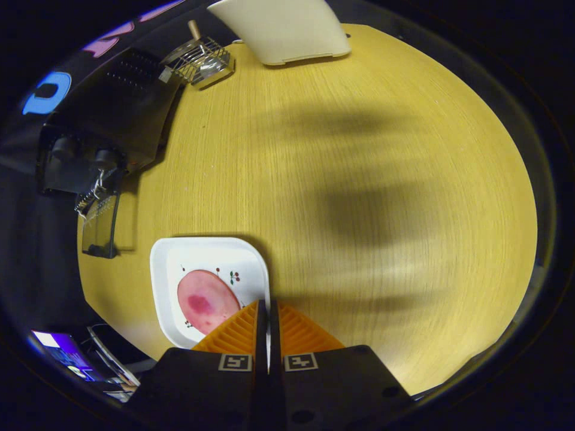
Estimate how far from the lens the wooden tabletop at (362, 179) is. [centimeters]
The camera is 14.4 centimeters from the wooden tabletop at (362, 179).
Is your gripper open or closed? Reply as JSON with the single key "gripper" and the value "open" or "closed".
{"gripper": "closed"}
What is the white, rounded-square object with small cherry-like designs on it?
A plate or shallow tray
How far from the white square plate at (170, 263) is the surface at (418, 159)? [centimeters]
27.8 centimeters or so.
which one closer to camera, the surface at (421, 131) or the white square plate at (170, 263)?
The surface at (421, 131).
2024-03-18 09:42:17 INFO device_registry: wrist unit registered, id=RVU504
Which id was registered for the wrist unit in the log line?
RVU504
Identify the one closer to the camera: the surface at (163, 258) or the surface at (366, 275).
It looks like the surface at (366, 275) is nearer.
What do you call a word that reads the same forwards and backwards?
A word that reads the same in both directions is called a palindrome.
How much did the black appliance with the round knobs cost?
I can't tell its price from the photo.
